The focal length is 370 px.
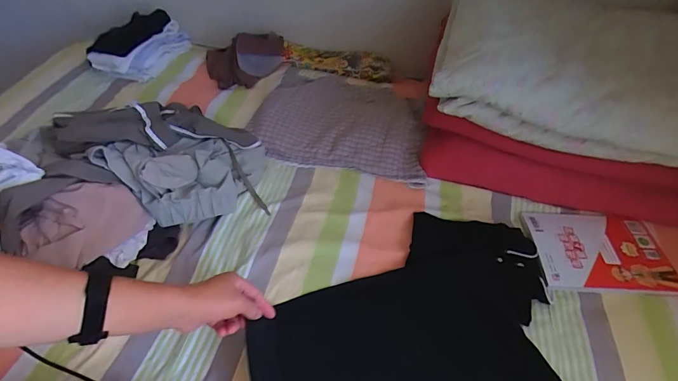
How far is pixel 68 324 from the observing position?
0.37 metres

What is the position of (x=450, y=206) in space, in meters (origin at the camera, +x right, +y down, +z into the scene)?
(0.233, 0.033, 0.773)

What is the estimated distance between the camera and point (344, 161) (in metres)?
0.85

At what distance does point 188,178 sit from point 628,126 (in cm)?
80.6

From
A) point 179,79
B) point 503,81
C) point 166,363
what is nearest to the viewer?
point 166,363

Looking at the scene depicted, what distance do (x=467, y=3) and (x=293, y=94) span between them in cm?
47.2

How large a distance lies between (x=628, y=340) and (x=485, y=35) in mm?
591

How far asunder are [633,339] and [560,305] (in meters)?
0.11

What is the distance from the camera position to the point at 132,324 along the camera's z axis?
0.41 metres

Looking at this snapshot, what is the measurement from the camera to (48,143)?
803 millimetres

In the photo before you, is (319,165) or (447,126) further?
(319,165)

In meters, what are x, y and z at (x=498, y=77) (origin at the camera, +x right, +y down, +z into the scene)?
(0.278, -0.196, 0.644)

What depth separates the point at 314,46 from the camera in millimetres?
1142

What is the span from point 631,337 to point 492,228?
26.8 centimetres

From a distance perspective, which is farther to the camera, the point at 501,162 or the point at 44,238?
the point at 501,162

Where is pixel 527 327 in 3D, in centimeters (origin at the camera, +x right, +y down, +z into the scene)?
(31.0, 22.4, 60.6)

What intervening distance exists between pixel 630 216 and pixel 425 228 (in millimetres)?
430

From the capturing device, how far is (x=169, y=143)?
77.4 centimetres

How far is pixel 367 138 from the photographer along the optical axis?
0.88m

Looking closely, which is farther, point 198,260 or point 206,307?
point 198,260

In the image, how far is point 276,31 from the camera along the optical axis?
42.59 inches

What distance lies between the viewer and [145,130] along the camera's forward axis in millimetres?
734

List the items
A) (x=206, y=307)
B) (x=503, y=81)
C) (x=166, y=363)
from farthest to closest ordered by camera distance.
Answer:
(x=503, y=81) > (x=166, y=363) > (x=206, y=307)
